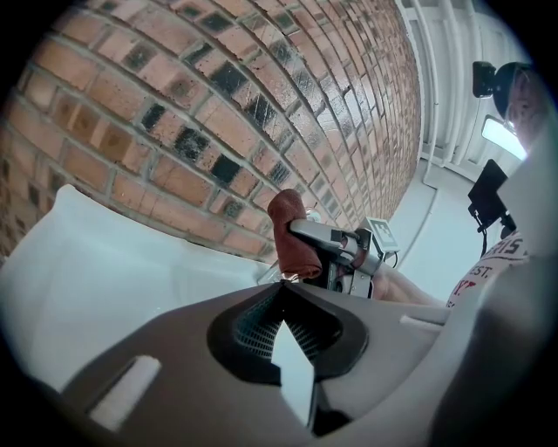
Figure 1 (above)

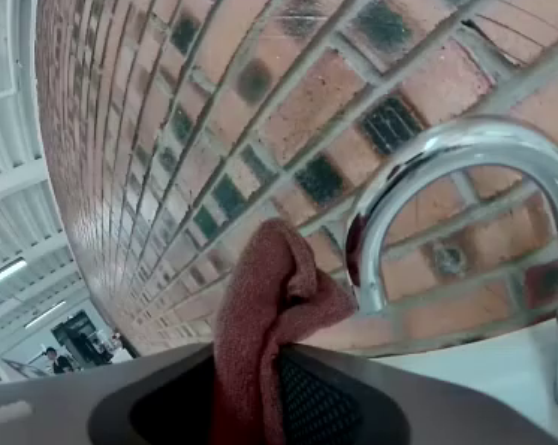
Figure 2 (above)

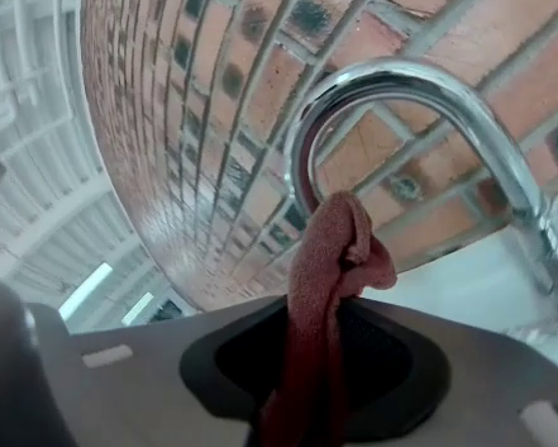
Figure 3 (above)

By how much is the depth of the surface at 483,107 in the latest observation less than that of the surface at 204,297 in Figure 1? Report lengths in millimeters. 179 millimeters
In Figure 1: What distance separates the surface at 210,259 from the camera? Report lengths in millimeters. 273 millimeters
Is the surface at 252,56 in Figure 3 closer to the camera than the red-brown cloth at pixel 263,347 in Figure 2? No
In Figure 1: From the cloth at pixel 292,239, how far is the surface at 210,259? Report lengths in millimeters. 206 millimeters
